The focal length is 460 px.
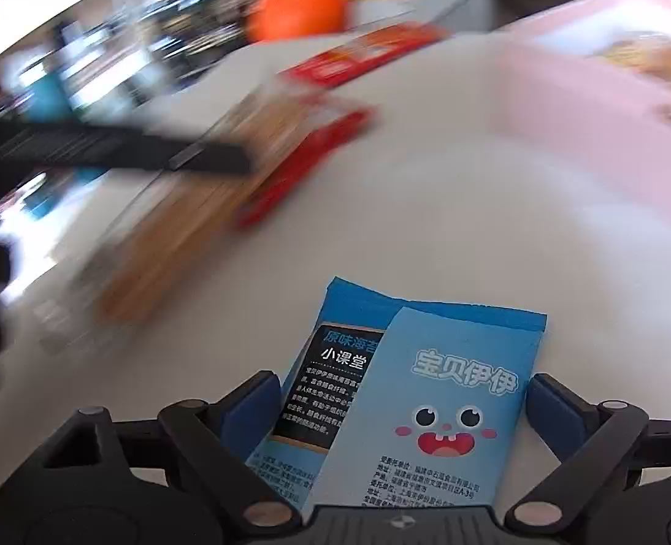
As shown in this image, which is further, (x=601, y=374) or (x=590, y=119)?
(x=590, y=119)

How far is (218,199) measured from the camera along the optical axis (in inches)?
7.79

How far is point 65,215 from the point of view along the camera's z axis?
1.763 feet

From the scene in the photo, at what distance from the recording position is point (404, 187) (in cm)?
24.1

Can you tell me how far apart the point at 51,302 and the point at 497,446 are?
264 millimetres

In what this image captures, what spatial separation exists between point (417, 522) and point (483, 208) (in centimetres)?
18.8

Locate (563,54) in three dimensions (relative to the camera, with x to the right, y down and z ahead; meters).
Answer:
(0.109, -0.109, 0.186)

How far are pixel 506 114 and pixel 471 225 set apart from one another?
0.274 ft

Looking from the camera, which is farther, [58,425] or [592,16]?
[592,16]

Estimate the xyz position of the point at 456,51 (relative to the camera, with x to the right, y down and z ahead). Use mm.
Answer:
(97, -189, 346)

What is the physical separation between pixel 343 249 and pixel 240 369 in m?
0.075

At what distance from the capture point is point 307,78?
34.7cm

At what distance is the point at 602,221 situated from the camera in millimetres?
195

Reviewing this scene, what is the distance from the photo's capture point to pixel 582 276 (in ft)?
0.584

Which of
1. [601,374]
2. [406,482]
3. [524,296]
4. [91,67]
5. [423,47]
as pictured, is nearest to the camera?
[406,482]

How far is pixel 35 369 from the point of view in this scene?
217 millimetres

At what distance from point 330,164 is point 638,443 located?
9.11 inches

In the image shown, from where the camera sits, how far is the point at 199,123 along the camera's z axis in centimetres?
35.1

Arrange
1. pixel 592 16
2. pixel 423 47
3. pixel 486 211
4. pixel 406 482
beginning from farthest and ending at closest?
1. pixel 423 47
2. pixel 592 16
3. pixel 486 211
4. pixel 406 482

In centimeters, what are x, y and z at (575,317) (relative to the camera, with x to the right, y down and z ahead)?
(9.6, 1.8, 16.7)

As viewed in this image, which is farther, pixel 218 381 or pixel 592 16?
pixel 592 16

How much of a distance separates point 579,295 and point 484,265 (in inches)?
1.75

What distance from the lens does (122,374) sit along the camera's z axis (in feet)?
0.660
